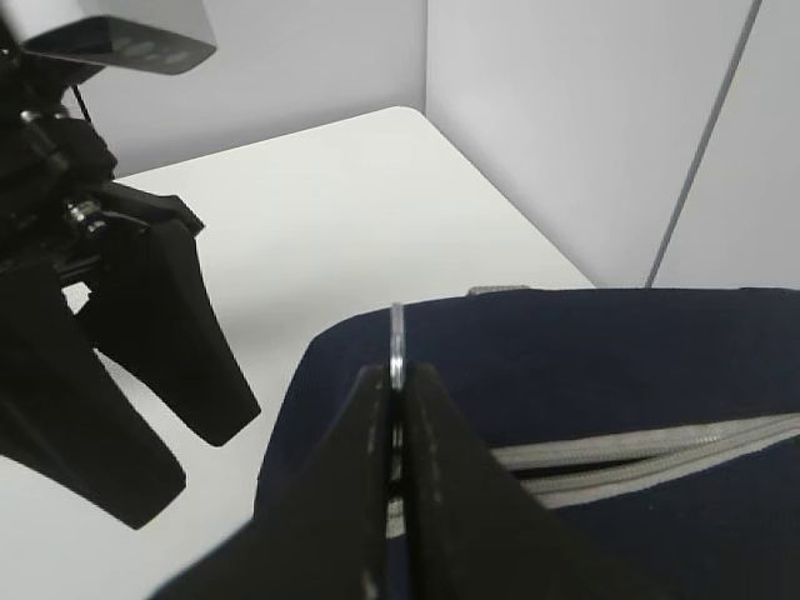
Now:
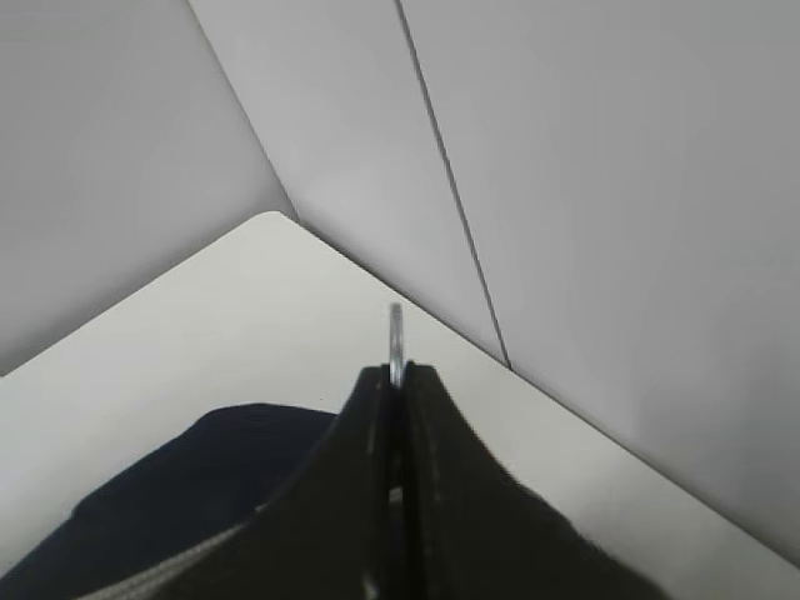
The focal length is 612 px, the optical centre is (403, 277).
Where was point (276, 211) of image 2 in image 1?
[414, 109]
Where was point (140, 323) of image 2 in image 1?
[276, 173]
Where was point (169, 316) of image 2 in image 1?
[306, 178]
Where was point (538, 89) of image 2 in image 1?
out of view
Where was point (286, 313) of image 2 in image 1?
[427, 215]
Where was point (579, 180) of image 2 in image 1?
out of view
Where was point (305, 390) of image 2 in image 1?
[447, 289]
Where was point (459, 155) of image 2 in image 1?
[718, 157]
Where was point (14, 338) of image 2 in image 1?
[152, 144]
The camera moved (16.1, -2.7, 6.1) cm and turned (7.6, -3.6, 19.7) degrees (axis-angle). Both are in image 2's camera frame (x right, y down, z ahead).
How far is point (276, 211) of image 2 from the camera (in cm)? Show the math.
In image 1: (414, 109)
Lens distortion: small
With the camera's turn undone = (414, 109) rotated by (-7.6, 3.6, -19.7) degrees = (409, 192)
Shift in x = 409 - 276 = 133 px
Pixels from centre = 409 - 403 = 6 px
Depth = (focal length * move right - pixels from centre * move ahead) / shift = (612 * 16.1 - 6 * 6.1) / 133 = (9853.2 - 36.6) / 133 = 9816.6 / 133 = 73.8 cm
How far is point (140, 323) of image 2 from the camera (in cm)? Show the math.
In image 1: (276, 173)
Lens distortion: small
With the camera's turn undone = (276, 173) rotated by (-7.6, 3.6, -19.7) degrees = (303, 296)
Shift in x = 303 - 140 = 163 px
Pixels from centre = 303 - 403 = -100 px
Depth = (focal length * move right - pixels from centre * move ahead) / shift = (612 * 16.1 - (-100) * 6.1) / 163 = (9853.2 - (-610)) / 163 = 10463.2 / 163 = 64.2 cm
